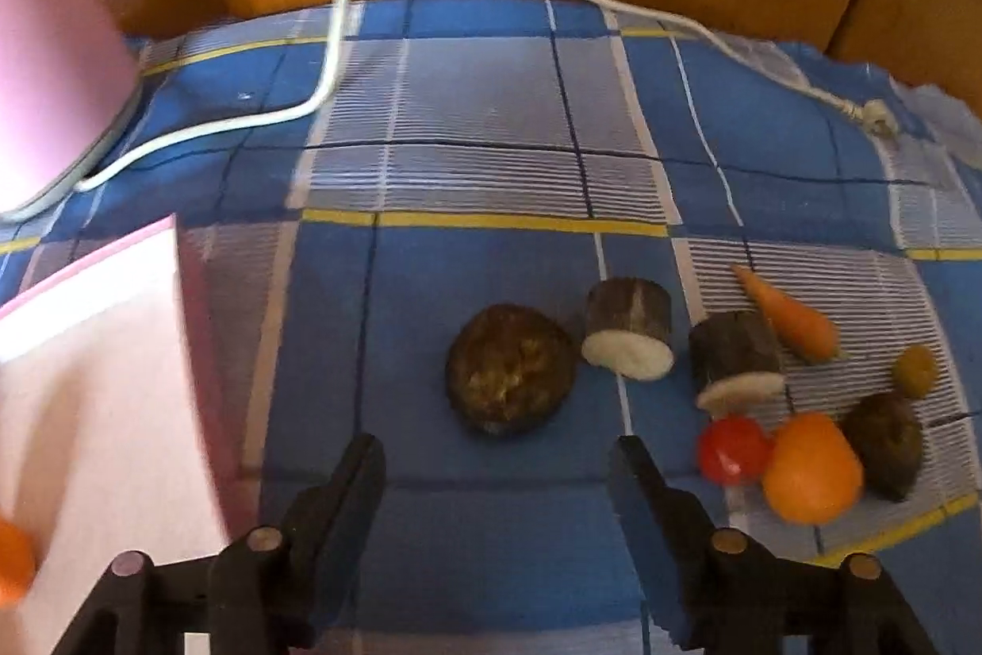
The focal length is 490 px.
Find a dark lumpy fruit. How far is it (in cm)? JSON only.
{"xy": [884, 444], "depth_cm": 14.1}
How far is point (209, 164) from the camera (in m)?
0.209
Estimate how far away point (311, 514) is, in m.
0.079
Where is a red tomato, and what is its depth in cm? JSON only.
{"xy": [732, 448], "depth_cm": 14.6}
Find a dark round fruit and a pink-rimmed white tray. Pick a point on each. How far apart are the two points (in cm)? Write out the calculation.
Dark round fruit: pixel (508, 379), depth ≈ 14.8 cm
Pink-rimmed white tray: pixel (101, 397), depth ≈ 14.9 cm
Gap across the image ≈ 16.5 cm
Depth gap = 14.9 − 14.8 = 0.1 cm
Total distance = √(gap across the image² + depth gap²) = √(16.5² + 0.1²) = 16.5 cm
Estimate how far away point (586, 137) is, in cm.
23.4
